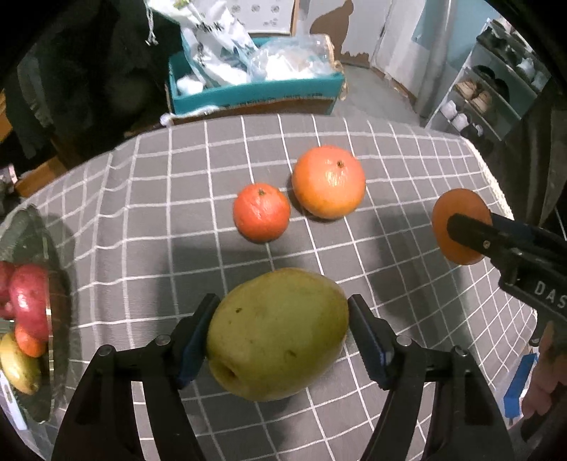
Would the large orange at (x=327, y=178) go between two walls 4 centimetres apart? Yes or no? No
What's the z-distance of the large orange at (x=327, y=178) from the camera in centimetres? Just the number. 16.0
